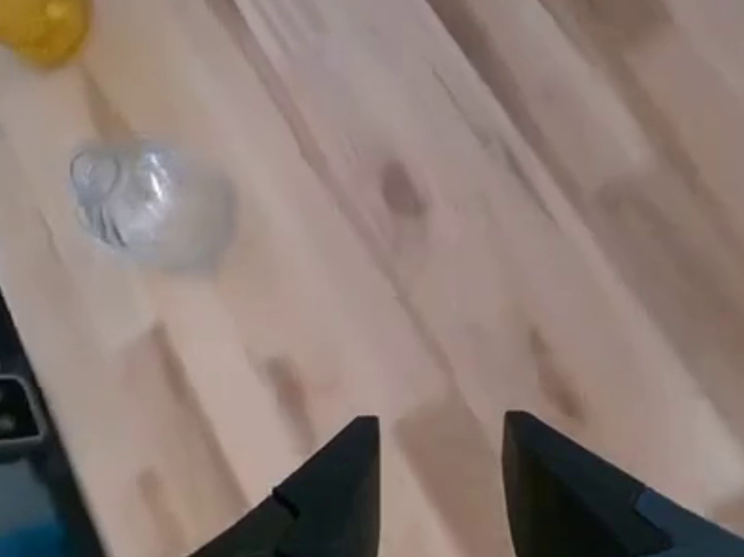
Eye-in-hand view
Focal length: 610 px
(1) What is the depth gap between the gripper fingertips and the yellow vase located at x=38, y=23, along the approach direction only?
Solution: About 31.7 cm
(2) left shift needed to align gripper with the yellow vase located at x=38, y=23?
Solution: Yes
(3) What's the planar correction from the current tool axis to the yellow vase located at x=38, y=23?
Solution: Left: 22.2 cm, up: 10.4 cm
